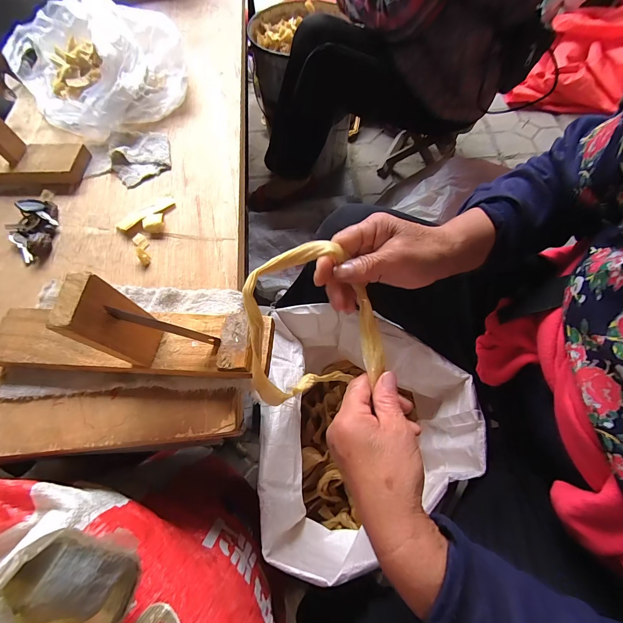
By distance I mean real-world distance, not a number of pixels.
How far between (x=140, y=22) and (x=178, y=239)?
395mm

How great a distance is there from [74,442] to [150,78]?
517mm

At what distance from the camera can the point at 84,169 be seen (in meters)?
0.45

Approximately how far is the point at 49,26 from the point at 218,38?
29.1cm

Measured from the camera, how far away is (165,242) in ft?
1.26

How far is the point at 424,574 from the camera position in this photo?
0.19 m

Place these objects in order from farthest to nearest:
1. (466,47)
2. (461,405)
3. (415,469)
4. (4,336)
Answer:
1. (466,47)
2. (461,405)
3. (4,336)
4. (415,469)

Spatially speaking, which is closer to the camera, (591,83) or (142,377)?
(142,377)

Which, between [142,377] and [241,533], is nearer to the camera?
[142,377]

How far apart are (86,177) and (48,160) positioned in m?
0.05

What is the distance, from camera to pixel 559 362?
0.961ft

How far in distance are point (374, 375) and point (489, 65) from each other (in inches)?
31.74

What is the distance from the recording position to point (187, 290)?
344mm

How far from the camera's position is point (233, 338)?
0.935ft

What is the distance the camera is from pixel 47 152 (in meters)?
0.44

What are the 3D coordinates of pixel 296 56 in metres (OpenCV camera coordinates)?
(-0.032, -0.533, 0.651)

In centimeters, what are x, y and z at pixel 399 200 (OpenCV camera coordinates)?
(20.3, -25.6, 71.8)

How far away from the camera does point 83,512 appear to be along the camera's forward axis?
0.803 ft

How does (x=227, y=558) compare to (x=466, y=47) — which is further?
(x=466, y=47)

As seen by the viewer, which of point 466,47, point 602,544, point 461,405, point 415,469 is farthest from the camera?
point 466,47

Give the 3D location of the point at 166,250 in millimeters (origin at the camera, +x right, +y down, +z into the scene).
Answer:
(-176, -74, 379)

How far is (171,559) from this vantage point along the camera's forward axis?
10.07 inches

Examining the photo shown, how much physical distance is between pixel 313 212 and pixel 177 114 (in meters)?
0.51
